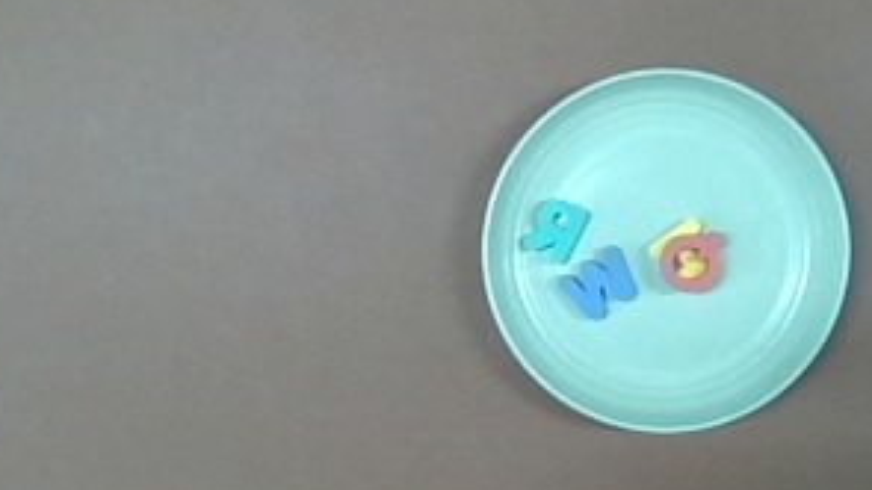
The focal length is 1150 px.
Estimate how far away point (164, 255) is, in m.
0.671
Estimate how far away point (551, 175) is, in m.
0.649
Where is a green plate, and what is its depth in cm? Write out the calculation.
Location: (648, 152)
Edges: (537, 380), (797, 121)
Span in the image = sqrt((797 - 537)**2 + (380 - 121)**2) = 367 px
Actual span ~ 20.1 cm
Distance from the camera = focal length * actual span / span in the image = 1150 * 20.1 / 367 = 63.0 cm
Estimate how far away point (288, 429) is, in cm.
67.0
